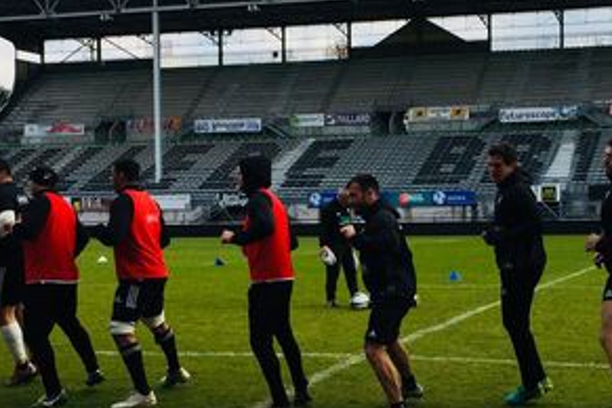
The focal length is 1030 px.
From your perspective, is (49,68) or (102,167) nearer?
(102,167)

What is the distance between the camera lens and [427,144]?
167 feet

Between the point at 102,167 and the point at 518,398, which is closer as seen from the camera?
the point at 518,398

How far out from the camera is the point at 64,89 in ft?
202

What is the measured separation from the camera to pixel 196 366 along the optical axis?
32.6 feet

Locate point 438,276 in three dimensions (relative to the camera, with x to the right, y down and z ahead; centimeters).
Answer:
(260, 142, 2001)

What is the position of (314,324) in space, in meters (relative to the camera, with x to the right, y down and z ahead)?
(0.11, 1.52, 12.87)

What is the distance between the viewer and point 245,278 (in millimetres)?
20592

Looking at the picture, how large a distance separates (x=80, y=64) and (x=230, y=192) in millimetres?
20651

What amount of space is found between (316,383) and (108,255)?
2126 centimetres

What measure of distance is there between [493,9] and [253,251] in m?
48.6

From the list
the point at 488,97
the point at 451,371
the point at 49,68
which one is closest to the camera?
the point at 451,371

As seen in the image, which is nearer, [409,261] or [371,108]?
[409,261]

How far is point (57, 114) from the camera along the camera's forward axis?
59612mm

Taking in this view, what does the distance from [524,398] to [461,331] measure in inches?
167

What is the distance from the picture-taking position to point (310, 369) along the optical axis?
9.60 metres

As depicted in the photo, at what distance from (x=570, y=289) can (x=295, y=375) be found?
401 inches

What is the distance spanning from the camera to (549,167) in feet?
149

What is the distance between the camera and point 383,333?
7187mm

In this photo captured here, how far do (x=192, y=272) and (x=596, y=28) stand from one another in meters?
36.1

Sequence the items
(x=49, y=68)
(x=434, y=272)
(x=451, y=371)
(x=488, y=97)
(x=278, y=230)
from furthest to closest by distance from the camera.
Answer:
(x=49, y=68)
(x=488, y=97)
(x=434, y=272)
(x=451, y=371)
(x=278, y=230)

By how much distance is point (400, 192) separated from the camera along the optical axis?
43797mm

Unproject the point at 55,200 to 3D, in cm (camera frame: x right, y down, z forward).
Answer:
(-203, -2, 854)
